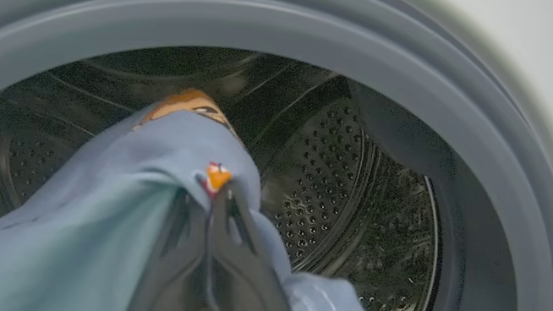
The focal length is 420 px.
Q1. distance camera the spot at pixel x=498, y=44
Give it in meters. Digits only.
A1. 0.148

Q2. How far away from the viewer does the spot at pixel x=473, y=110 sit? Give it in meters. Digits only.
A2. 0.148

Q3. how far away is the spot at pixel x=530, y=116 from the camera in this shot
Give it in meters. Digits only.
A3. 0.160

Q4. How far back from the lens is the spot at pixel x=443, y=103? Give it in meters. Digits only.
A4. 0.146

Q5. what depth is the spot at pixel x=479, y=66 at
Give it in meters. Digits only.
A5. 0.151

Q6. If I'm looking through this camera, how far away is the spot at pixel x=522, y=187? Give it in meters. Digits only.
A6. 0.165

Q7. What distance is the spot at pixel x=544, y=80 from the camera at? Give it in meters. Digits only.
A7. 0.155

